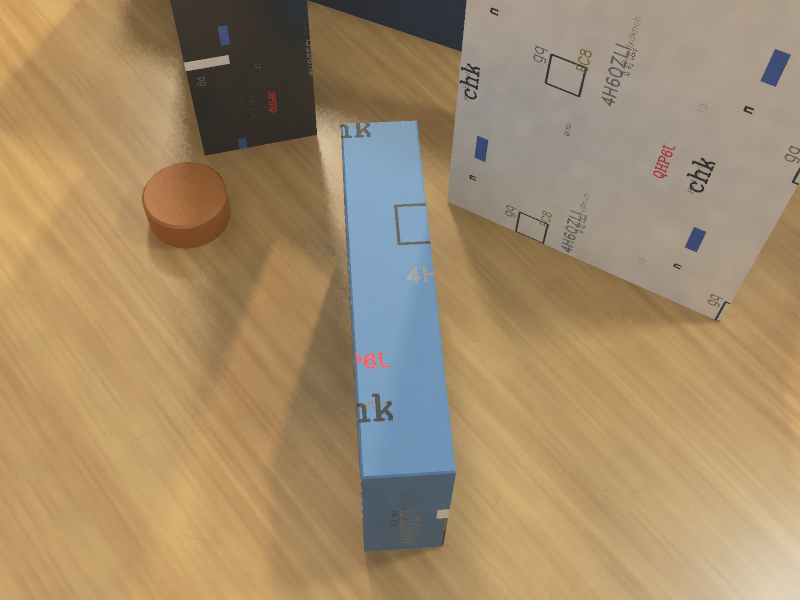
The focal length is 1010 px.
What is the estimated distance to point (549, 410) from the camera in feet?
1.60

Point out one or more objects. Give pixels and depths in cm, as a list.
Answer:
- box (395, 341): 40.6 cm

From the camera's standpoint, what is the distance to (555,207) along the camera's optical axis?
51.0 cm

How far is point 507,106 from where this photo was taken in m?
0.47

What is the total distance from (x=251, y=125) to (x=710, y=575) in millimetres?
327

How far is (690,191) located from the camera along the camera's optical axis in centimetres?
45.4

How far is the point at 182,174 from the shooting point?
534mm

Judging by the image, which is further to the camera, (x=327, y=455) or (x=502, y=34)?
(x=327, y=455)

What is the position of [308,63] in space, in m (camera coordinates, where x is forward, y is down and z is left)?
(0.527, -0.123, 0.048)

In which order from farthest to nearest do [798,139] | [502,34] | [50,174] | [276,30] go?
[50,174] > [276,30] > [502,34] > [798,139]

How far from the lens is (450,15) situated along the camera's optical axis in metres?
0.59

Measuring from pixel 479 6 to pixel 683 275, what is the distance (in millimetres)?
170

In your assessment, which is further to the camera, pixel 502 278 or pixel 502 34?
pixel 502 278

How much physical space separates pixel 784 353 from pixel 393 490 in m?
0.23

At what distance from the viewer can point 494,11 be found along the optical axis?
429 millimetres

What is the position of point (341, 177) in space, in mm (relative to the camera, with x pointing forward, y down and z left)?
(560, -68, 32)

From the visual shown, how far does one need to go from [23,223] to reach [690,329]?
354mm

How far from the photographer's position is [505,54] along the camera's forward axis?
445 millimetres
